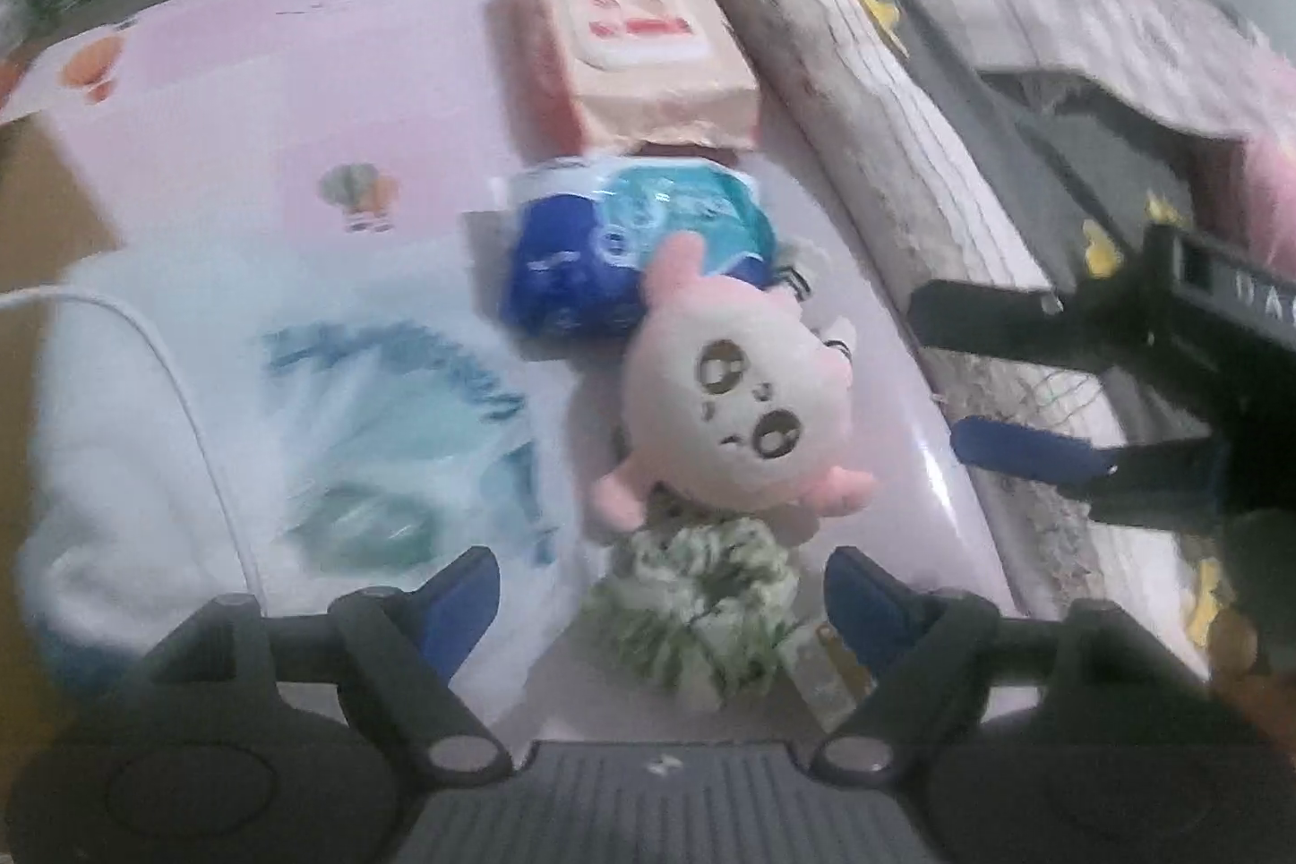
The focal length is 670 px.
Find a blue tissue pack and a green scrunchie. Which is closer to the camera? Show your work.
Blue tissue pack: at (630, 250), depth ~ 28.1 cm
Green scrunchie: at (701, 608), depth ~ 24.7 cm
Comparison: 24.7 < 28.1
Closer to the camera: green scrunchie
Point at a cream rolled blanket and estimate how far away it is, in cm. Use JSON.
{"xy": [845, 89], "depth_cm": 32.7}
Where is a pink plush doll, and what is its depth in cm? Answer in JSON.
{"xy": [737, 411], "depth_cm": 23.9}
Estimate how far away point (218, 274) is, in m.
0.18
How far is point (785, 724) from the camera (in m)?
0.27
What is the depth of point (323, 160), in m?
0.32
